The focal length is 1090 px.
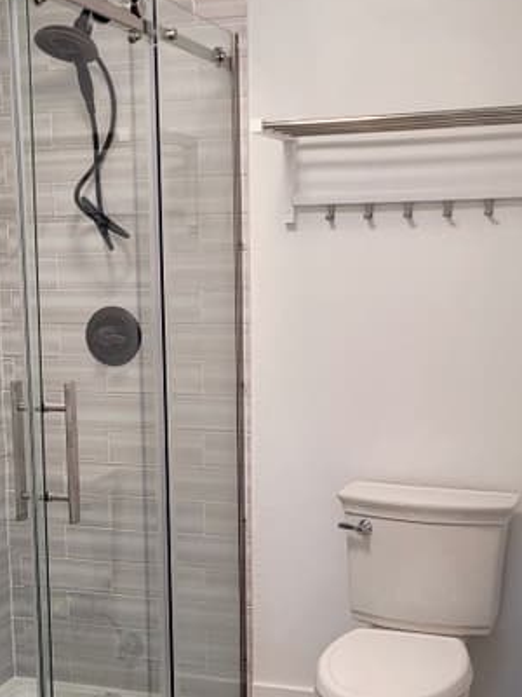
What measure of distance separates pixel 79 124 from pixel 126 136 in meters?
0.20

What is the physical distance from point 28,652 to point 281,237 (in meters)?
1.40

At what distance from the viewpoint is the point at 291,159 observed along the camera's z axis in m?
3.21

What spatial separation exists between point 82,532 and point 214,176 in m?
1.11

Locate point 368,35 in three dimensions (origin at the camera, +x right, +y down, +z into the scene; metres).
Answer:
(0.29, -0.86, 3.14)

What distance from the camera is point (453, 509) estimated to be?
2.92m

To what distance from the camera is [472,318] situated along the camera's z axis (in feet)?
10.2

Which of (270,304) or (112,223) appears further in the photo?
(270,304)

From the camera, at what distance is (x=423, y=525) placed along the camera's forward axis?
2.96m

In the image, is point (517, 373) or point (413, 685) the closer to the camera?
point (413, 685)

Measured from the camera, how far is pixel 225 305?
3.26 metres

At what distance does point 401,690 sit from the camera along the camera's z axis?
2.53 metres

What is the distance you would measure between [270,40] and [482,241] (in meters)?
0.84

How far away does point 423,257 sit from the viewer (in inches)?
123

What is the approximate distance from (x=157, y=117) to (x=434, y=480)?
128 centimetres

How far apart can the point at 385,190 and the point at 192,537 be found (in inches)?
44.4

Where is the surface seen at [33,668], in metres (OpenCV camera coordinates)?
(-0.54, 0.75, 2.49)

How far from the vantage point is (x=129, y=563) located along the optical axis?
286 cm

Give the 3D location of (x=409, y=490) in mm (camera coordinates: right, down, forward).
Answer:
(419, 403, 3087)

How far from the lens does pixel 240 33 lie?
10.7ft

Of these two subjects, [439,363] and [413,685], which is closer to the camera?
[413,685]
